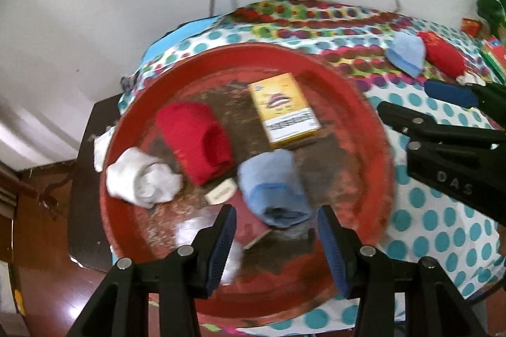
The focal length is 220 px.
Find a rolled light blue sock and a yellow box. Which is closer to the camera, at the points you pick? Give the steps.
Rolled light blue sock: pixel (273, 190), depth ≈ 16.3 cm
Yellow box: pixel (283, 112), depth ≈ 21.6 cm
Compare the depths: 16.3 < 21.6
Closer to the camera: rolled light blue sock
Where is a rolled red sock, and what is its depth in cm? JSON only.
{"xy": [196, 141], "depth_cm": 17.8}
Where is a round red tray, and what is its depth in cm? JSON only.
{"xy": [371, 134], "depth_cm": 20.7}
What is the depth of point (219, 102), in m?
0.264
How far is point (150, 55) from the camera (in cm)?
30.1
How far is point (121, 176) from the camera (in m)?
0.177
